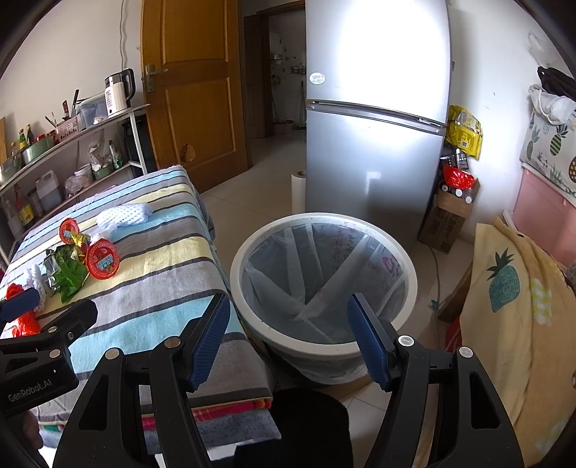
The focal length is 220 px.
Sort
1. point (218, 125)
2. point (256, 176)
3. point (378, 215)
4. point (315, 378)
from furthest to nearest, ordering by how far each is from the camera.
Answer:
point (256, 176) > point (218, 125) > point (378, 215) > point (315, 378)

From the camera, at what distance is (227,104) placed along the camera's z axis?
134.6 cm

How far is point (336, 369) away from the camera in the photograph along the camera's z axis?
0.803ft

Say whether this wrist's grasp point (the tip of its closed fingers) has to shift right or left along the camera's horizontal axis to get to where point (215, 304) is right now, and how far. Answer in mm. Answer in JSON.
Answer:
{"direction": "left", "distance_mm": 37}

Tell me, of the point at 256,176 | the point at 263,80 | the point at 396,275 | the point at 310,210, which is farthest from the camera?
the point at 263,80

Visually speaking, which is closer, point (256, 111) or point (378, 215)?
point (378, 215)

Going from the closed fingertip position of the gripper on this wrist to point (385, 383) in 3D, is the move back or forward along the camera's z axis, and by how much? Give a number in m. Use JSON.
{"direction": "back", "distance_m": 0.069}

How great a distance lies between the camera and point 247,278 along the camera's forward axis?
0.296 metres

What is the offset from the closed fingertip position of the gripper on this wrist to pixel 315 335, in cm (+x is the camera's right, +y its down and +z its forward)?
(5.2, 13.9, 26.1)

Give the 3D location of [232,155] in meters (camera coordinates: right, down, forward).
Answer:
(-0.423, -0.670, 1.587)

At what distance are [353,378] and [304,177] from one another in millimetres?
933

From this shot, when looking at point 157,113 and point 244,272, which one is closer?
point 244,272

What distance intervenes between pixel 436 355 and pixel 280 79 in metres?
3.695

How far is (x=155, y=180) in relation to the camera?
1.426 feet

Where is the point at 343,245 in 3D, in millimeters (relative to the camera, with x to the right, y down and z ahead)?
(98, 5, 374)

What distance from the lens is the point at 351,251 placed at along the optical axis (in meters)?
0.365

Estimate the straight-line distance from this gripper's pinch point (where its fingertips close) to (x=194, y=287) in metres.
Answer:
0.113

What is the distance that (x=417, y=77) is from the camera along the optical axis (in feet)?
1.313

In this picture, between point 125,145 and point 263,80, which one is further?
point 263,80

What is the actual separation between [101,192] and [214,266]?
1.280 metres

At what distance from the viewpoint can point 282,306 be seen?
1.307 ft

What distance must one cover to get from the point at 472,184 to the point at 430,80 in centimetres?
52.5

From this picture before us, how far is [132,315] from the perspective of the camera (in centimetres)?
16.4

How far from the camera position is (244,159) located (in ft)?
5.617

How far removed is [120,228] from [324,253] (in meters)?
0.357

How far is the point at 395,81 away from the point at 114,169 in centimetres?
149.7

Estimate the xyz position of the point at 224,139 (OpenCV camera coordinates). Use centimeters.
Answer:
(-45.8, -75.8, 147.1)
